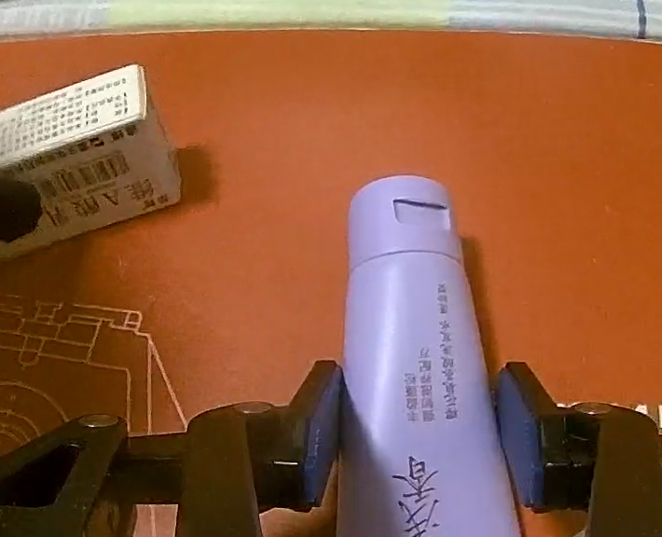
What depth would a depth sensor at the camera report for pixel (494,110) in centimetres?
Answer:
Roughly 22.6 centimetres.
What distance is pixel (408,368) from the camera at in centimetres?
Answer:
Roughly 13.4 centimetres.
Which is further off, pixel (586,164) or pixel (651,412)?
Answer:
Pixel (586,164).
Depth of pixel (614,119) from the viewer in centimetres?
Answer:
Roughly 21.6 centimetres.
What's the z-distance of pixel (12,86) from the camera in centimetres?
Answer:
Roughly 27.2 centimetres.
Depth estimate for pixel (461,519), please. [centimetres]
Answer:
Roughly 11.7 centimetres.
